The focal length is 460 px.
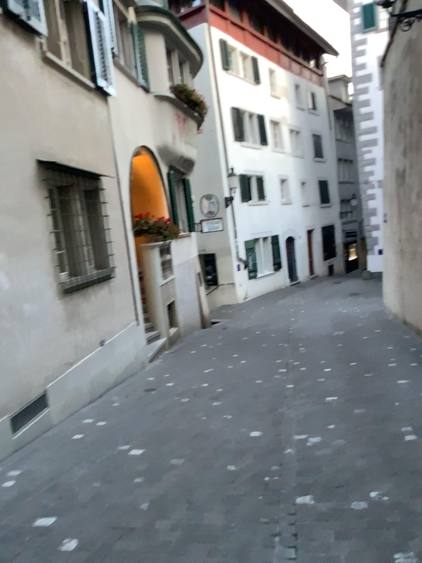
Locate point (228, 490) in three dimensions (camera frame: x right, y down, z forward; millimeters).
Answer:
(123, 1426, 3086)

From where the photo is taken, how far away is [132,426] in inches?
179

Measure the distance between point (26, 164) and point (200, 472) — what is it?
11.1 feet

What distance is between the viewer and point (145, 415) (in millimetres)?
4895

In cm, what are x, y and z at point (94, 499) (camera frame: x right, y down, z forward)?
(-76, 147, 306)

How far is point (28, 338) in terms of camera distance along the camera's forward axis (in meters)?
4.54

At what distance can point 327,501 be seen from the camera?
9.24ft

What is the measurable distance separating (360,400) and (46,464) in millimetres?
3037

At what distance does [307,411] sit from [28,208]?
3.48 meters

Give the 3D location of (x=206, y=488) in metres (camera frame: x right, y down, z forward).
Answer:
(-0.02, 1.43, 3.13)

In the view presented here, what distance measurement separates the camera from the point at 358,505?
2.72 metres

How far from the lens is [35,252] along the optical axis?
4.80 m

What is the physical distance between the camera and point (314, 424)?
4.25 m

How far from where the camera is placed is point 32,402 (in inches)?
181

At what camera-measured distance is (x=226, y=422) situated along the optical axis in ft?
14.9

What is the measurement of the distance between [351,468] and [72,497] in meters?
1.91
